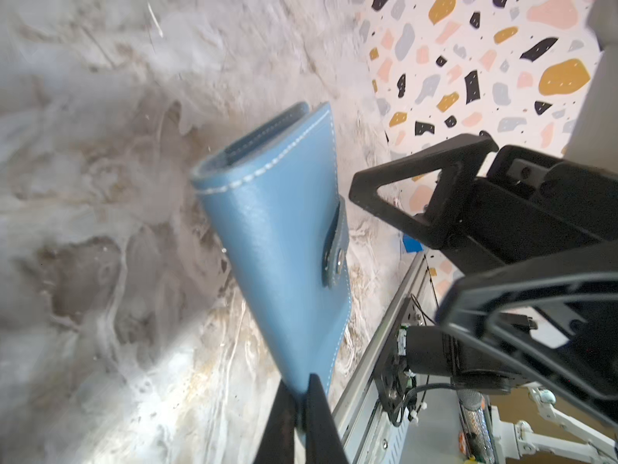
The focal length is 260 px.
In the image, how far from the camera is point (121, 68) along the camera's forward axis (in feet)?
0.459

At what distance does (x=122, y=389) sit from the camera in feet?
0.366

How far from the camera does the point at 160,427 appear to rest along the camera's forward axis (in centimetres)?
12.0

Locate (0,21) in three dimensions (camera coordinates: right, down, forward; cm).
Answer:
(-12.5, -8.0, 10.4)

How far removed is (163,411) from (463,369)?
0.337 meters

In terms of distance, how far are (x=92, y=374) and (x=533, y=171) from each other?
0.759ft

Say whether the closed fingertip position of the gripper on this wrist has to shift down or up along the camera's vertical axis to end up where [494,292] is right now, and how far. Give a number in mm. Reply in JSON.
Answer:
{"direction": "up", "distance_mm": 38}

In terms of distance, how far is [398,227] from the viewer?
164mm

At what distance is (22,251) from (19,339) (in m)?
0.031

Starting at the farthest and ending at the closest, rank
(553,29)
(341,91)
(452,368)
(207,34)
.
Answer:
(553,29) > (341,91) > (452,368) > (207,34)

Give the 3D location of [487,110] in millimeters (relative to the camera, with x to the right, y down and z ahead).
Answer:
(358, -228, 547)

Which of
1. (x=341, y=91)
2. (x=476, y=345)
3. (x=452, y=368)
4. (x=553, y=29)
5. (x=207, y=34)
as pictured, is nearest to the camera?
(x=476, y=345)

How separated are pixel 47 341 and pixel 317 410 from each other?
106mm

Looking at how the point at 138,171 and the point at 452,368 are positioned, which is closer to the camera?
the point at 138,171

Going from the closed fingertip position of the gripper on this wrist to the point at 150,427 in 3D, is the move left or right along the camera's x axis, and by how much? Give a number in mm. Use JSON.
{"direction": "left", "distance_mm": 72}

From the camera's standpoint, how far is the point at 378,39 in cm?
60.3

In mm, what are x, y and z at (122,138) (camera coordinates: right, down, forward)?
(-97, -45, 133)

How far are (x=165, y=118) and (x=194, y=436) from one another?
0.168m

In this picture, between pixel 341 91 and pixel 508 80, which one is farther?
pixel 508 80

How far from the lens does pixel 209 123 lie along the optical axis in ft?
0.596

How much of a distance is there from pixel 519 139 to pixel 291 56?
19.50 inches

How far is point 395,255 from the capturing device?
1.546 feet

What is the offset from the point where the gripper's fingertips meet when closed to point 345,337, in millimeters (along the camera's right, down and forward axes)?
(42, 52, 184)

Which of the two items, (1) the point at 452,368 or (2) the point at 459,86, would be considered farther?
(2) the point at 459,86

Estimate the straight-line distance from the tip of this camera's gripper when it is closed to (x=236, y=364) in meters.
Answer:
0.085

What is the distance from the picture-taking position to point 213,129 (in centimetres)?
18.4

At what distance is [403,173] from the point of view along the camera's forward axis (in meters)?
0.145
